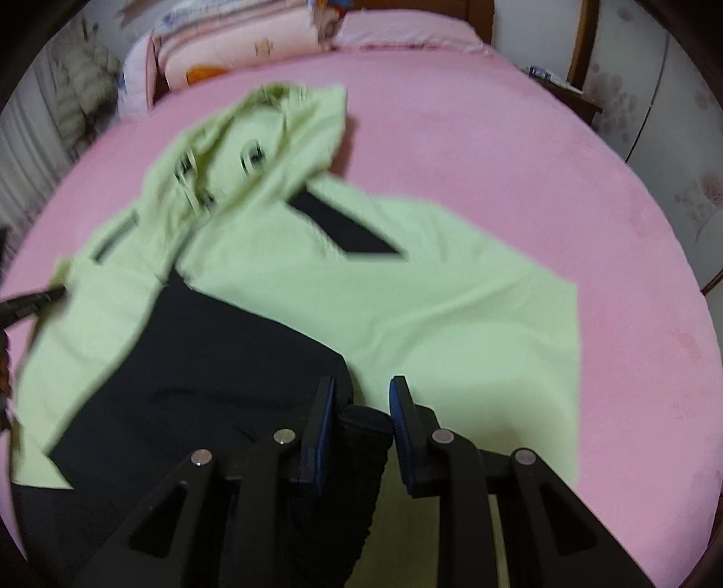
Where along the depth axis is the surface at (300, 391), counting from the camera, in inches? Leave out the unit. 5.1
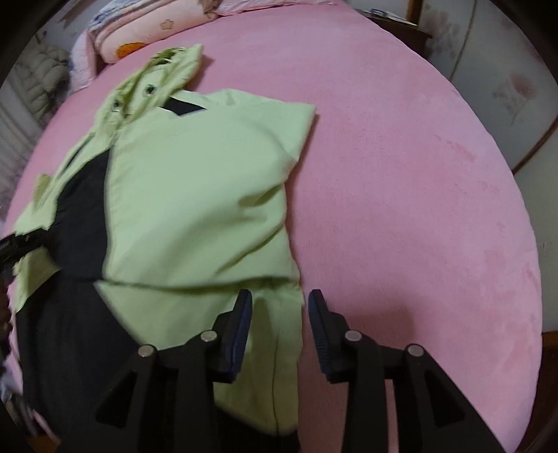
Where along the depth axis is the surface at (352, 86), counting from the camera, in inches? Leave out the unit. 9.2
